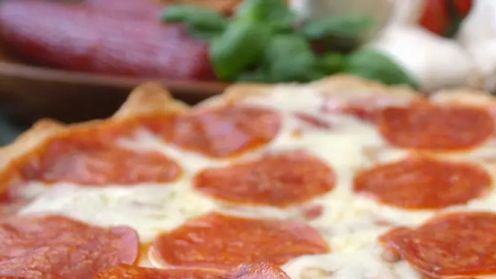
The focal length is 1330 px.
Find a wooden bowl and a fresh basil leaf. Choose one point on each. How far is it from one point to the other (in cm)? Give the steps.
Wooden bowl: at (100, 93), depth ≈ 59.8 cm
Fresh basil leaf: at (377, 67), depth ≈ 60.4 cm
Difference across the image ≈ 12.5 cm
Depth difference = 60.4 - 59.8 = 0.6 cm
Straight-line distance = √(difference across the image² + depth difference²) = √(12.5² + 0.6²) = 12.5 cm
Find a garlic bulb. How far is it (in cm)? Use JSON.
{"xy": [428, 57], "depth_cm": 62.2}
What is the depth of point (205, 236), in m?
0.454
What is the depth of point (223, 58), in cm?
61.0
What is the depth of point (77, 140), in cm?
51.5
